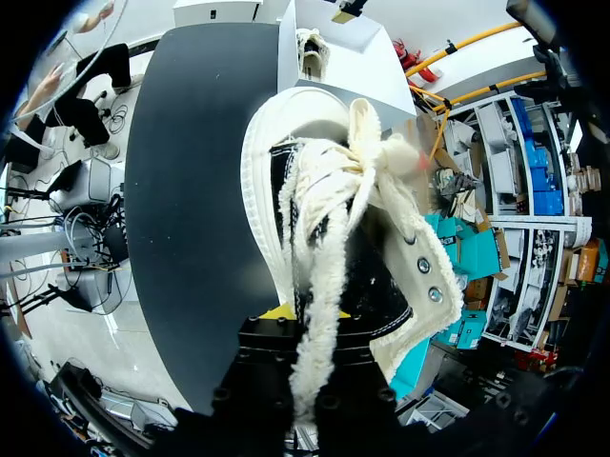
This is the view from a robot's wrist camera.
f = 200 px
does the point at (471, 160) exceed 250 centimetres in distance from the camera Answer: no
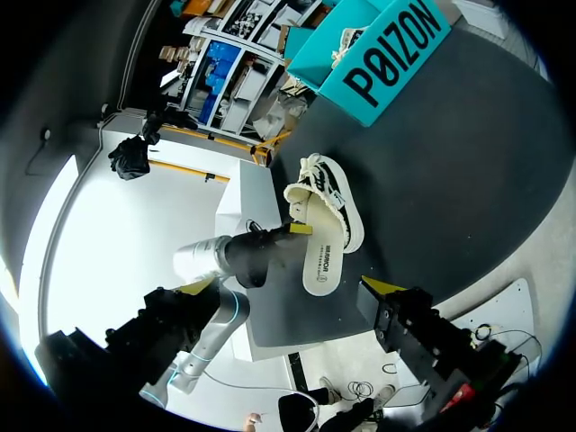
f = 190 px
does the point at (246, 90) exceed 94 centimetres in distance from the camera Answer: yes
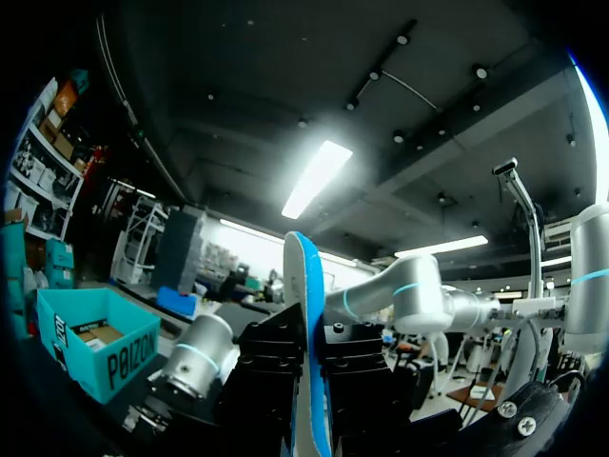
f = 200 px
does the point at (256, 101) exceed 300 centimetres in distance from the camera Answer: no
